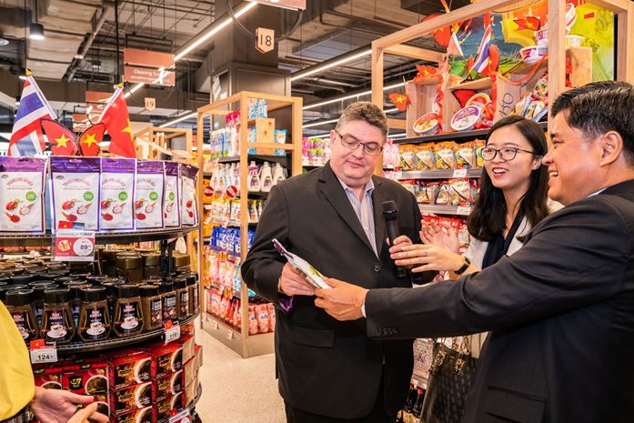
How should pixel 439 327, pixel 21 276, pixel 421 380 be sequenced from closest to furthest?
pixel 439 327
pixel 21 276
pixel 421 380

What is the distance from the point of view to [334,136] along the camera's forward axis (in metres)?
2.29

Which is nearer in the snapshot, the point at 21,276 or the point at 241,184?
the point at 21,276

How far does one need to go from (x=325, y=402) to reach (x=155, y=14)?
42.3ft

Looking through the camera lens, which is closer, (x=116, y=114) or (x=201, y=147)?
(x=116, y=114)

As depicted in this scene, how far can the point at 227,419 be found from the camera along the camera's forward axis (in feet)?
12.9

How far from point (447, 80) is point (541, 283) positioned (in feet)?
7.89

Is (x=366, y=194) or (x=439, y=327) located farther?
(x=366, y=194)

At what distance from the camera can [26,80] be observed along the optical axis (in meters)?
2.56

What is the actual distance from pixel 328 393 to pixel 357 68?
52.5ft

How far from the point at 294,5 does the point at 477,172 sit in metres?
3.55

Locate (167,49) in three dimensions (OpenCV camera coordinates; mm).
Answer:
(-4656, -5061, 15810)

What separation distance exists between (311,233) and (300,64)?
14.2 m

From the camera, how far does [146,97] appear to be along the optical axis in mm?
16507

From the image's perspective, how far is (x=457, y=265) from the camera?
205cm

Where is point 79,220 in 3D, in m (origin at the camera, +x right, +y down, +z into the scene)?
(-1.06, 0.04, 2.25)

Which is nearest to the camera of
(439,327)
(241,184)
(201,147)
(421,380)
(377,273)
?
(439,327)

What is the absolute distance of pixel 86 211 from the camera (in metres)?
2.27

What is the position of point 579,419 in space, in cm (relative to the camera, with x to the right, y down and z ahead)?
(68, 54, 127)

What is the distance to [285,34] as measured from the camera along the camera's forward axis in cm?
647

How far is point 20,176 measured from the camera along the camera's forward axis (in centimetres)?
218

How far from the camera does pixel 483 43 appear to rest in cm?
326

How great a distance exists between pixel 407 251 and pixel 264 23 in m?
7.97
